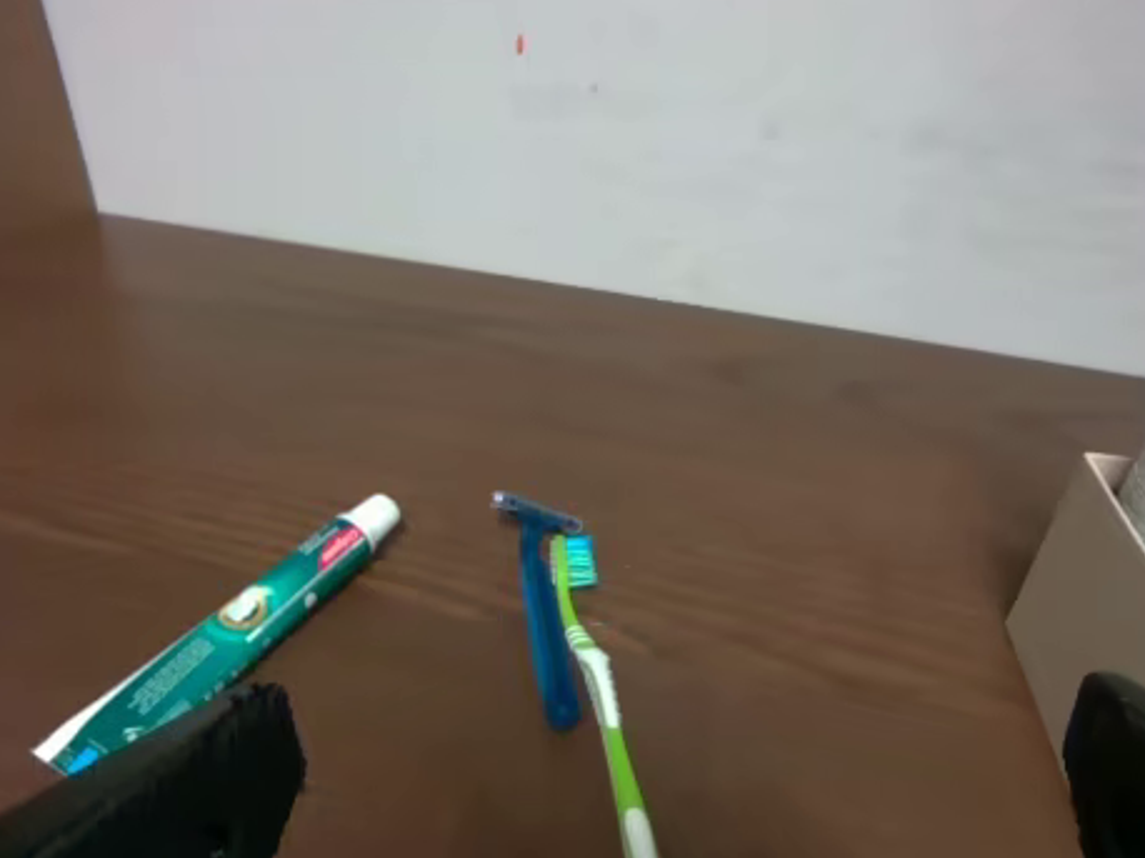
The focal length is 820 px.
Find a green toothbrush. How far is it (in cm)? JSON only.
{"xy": [571, 546], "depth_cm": 35.7}
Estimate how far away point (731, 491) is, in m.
0.42
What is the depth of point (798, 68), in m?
0.52
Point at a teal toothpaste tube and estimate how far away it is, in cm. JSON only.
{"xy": [211, 656], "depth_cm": 28.2}
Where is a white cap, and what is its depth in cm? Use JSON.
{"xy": [376, 514], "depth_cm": 34.7}
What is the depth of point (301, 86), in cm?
57.7
